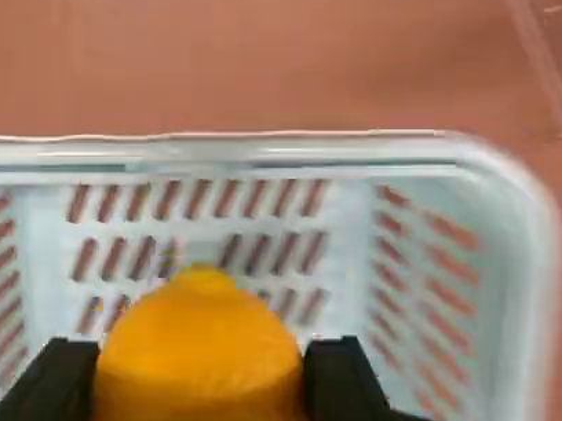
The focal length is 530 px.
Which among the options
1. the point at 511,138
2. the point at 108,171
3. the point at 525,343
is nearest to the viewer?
the point at 108,171

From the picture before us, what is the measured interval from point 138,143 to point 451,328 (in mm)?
204

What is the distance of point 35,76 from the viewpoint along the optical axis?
1.176 ft

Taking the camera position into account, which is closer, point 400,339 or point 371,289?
point 400,339

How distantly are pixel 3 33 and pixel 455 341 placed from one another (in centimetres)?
35.0

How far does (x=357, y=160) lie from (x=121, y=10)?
22.8cm

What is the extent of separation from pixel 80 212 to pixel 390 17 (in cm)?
26.7

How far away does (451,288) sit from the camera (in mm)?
306

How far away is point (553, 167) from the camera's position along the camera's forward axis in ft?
1.411

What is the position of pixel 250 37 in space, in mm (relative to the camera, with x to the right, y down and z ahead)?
(-22, -123, 372)

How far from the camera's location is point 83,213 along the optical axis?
38.7 centimetres

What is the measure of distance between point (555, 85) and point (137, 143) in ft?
1.115

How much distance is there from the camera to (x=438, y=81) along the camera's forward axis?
399 millimetres

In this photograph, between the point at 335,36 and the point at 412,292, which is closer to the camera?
the point at 412,292

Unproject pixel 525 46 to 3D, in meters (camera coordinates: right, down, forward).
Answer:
(0.180, -0.122, 0.400)

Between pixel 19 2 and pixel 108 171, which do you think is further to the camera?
pixel 19 2

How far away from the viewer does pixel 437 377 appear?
0.326 meters

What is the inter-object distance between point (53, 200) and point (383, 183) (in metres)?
0.240

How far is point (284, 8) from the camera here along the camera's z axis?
0.369 meters

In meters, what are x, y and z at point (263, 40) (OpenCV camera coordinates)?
(-0.012, -0.121, 0.373)

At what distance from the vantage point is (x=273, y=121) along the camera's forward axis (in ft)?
1.280

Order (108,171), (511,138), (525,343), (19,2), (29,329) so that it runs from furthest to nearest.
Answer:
(511,138), (29,329), (19,2), (525,343), (108,171)

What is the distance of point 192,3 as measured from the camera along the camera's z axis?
0.360 m
